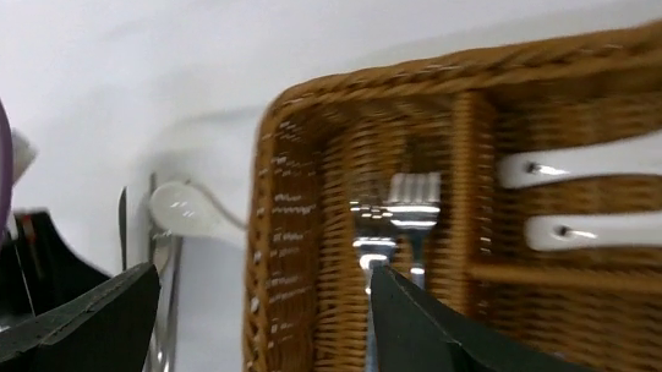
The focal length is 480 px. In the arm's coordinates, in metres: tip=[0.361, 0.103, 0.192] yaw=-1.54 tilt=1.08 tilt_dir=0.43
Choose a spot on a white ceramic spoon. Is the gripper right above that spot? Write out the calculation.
White ceramic spoon: pixel (548, 233)
Spot straight below the gripper: (439, 263)
Gap right in the picture ≈ 0.059 m
Gap up in the picture ≈ 0.016 m
Picture right, in the arm's axes = (cos(yaw), sin(yaw)) = (cos(-1.54), sin(-1.54)) = (0.031, -1.000)
Picture up, in the arm's axes = (-sin(yaw), cos(yaw)) = (1.000, 0.031)
Move = gap right × picture right + gap up × picture up = 0.059 × (0.031, -1.000) + 0.016 × (1.000, 0.031) = (0.018, -0.059) m
Target = tip + move = (0.361, 0.103) + (0.018, -0.059) = (0.379, 0.044) m
Length of the move = √(0.018² + (-0.059)²) = 0.062 m
Lined up (within 0.02 m)? 0.062 ≥ 0.02, so no
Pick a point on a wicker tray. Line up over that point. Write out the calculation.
Wicker tray: pixel (472, 108)
Spot straight below the gripper: (439, 263)
Gap right in the picture ≈ 0.034 m
Gap up in the picture ≈ 0.075 m
Picture right, in the arm's axes = (cos(yaw), sin(yaw)) = (cos(-1.54), sin(-1.54)) = (0.031, -1.000)
Picture up, in the arm's axes = (-sin(yaw), cos(yaw)) = (1.000, 0.031)
Move = gap right × picture right + gap up × picture up = 0.034 × (0.031, -1.000) + 0.075 × (1.000, 0.031) = (0.076, -0.032) m
Target = tip + move = (0.361, 0.103) + (0.076, -0.032) = (0.437, 0.071) m
Length of the move = √(0.076² + (-0.032)²) = 0.082 m
Lined up before the move (within 0.02 m)? 0.082 ≥ 0.02, so no
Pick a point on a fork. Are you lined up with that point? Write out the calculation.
Fork: pixel (412, 200)
Spot straight below the gripper: (439, 263)
Gap right in the picture ≈ -0.010 m
Gap up in the picture ≈ 0.036 m
Picture right, in the arm's axes = (cos(yaw), sin(yaw)) = (cos(-1.54), sin(-1.54)) = (0.031, -1.000)
Picture up, in the arm's axes = (-sin(yaw), cos(yaw)) = (1.000, 0.031)
Move = gap right × picture right + gap up × picture up = -0.010 × (0.031, -1.000) + 0.036 × (1.000, 0.031) = (0.036, 0.011) m
Target = tip + move = (0.361, 0.103) + (0.036, 0.011) = (0.397, 0.114) m
Length of the move = √(0.036² + 0.011²) = 0.038 m
Lined up (within 0.02 m)? 0.038 ≥ 0.02, so no
